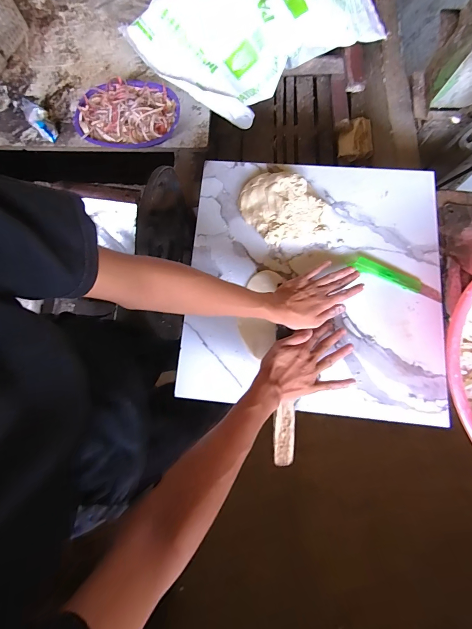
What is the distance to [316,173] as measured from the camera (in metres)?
0.612

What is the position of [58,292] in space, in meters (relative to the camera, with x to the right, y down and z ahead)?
(-0.166, -0.026, 0.292)

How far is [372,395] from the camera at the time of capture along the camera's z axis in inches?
23.62

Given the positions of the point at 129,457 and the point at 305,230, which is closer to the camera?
the point at 129,457

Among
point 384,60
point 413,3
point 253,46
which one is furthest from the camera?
point 413,3

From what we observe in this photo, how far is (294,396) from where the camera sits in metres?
0.552

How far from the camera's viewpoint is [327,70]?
0.885 m

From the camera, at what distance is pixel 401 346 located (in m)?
0.596

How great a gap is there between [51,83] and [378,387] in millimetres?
1254

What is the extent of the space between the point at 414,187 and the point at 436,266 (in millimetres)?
169

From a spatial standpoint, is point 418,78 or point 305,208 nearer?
point 305,208

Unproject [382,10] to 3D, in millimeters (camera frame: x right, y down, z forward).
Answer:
(512, -1055, 861)

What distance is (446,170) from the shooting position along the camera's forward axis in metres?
0.984

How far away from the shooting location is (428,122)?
0.780 metres

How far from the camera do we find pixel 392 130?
824mm

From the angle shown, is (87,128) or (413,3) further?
(413,3)

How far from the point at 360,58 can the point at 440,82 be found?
0.249 meters

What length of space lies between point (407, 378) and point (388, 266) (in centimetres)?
20.9

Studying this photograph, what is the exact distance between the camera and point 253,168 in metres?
0.619

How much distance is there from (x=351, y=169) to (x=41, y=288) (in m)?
0.603

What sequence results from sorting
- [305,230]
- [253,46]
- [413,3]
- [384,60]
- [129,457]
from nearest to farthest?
[129,457] → [305,230] → [253,46] → [384,60] → [413,3]

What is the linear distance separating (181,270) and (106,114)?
2.276ft

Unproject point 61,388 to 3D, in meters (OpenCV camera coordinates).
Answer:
(-0.181, 0.070, 0.346)
